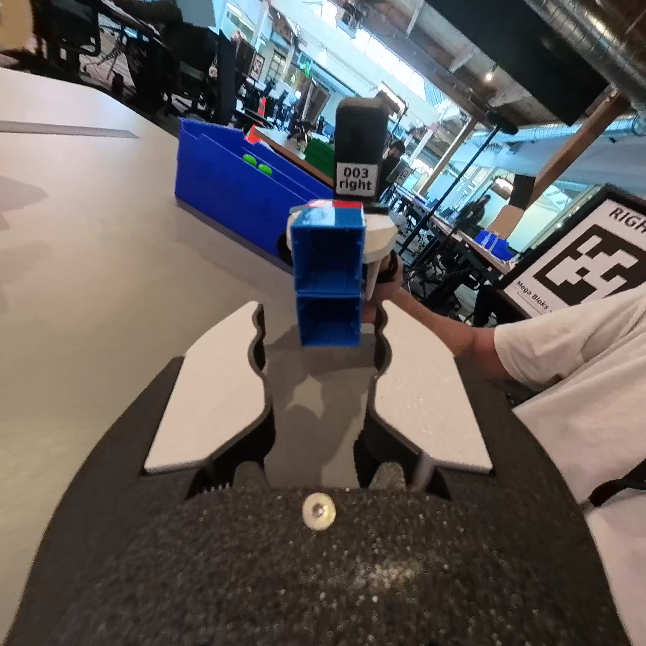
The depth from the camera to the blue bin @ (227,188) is 0.39 m.
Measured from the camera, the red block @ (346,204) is 0.14 m away.
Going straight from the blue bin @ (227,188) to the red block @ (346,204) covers 0.31 m.
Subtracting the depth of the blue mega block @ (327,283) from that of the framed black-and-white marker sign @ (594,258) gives 0.45 m.
